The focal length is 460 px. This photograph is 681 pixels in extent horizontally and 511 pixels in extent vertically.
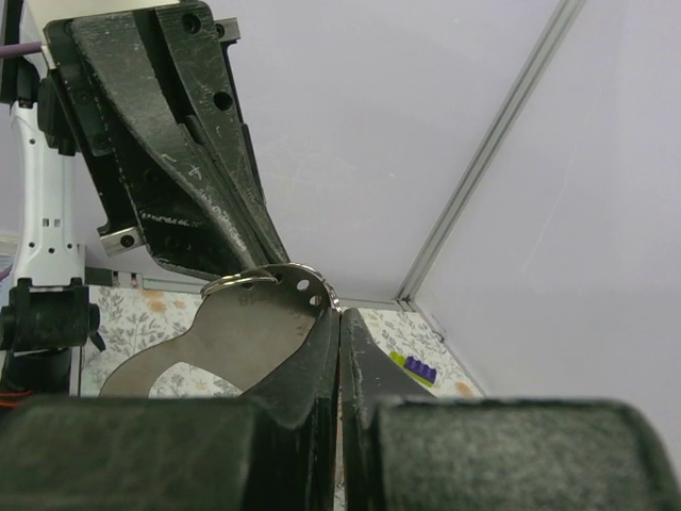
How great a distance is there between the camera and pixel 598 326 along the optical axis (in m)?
0.756

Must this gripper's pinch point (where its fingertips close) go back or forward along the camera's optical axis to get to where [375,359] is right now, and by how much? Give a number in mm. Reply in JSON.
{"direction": "back", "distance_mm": 50}

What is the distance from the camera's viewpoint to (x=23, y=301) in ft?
1.498

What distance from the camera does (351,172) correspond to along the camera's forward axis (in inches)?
35.98

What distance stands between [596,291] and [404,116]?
0.464 metres

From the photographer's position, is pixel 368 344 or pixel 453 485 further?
pixel 368 344

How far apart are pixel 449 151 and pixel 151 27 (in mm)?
865

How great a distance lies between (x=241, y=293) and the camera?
6.12 inches

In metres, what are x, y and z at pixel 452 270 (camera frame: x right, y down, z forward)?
(0.257, 0.036, 1.053)

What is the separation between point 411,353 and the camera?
0.922 metres

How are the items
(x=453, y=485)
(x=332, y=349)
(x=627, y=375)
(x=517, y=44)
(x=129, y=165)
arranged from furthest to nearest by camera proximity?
(x=517, y=44) → (x=627, y=375) → (x=129, y=165) → (x=332, y=349) → (x=453, y=485)

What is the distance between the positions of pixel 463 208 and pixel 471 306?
222 millimetres

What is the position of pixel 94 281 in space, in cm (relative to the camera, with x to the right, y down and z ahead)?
(-40.2, 4.3, 75.0)

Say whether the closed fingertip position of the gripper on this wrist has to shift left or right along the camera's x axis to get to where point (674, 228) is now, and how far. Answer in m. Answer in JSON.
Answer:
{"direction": "right", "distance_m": 0.498}

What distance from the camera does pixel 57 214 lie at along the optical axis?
0.484m

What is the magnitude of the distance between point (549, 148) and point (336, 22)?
457 millimetres

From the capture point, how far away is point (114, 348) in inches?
25.06

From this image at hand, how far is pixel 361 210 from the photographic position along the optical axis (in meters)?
0.975

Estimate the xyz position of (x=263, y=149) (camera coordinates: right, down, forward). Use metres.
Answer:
(-0.136, -0.187, 0.819)

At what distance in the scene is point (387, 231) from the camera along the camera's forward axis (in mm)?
1035

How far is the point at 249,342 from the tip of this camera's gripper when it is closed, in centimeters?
3.5

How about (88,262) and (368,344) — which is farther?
(88,262)

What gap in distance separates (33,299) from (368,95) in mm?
618

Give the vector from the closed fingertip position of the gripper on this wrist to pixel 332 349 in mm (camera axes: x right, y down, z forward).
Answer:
(-2, 2, -43)

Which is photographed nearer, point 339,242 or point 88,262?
point 88,262

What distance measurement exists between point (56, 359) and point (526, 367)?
0.759 m

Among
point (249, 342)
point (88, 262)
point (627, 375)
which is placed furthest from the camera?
point (88, 262)
